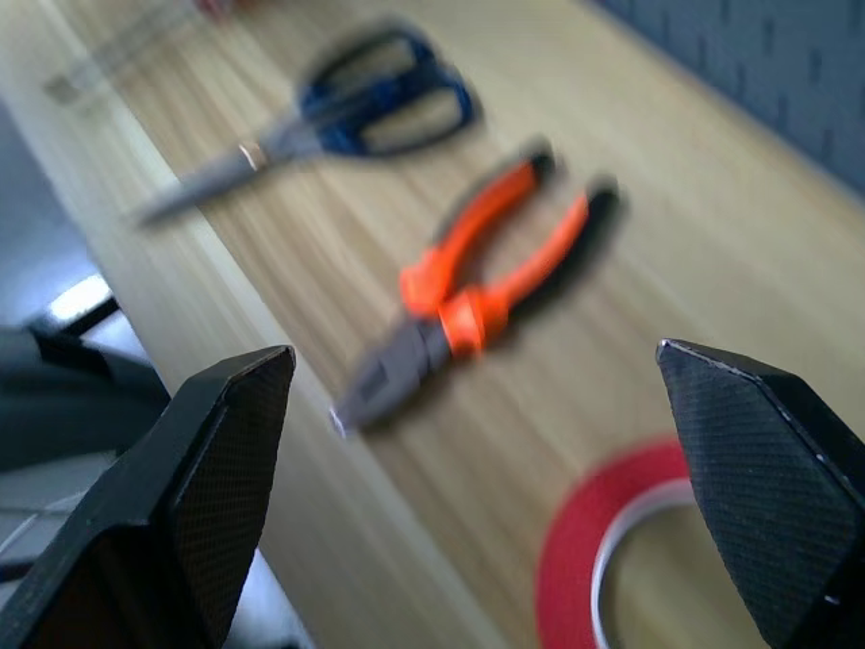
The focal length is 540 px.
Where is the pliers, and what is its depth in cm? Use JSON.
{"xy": [449, 323], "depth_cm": 20.2}
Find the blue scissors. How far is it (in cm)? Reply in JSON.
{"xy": [380, 80], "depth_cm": 26.8}
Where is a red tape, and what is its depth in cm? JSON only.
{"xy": [560, 605], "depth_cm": 16.8}
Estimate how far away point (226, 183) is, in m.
0.247
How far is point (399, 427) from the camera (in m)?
0.196
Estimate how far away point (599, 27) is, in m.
0.268
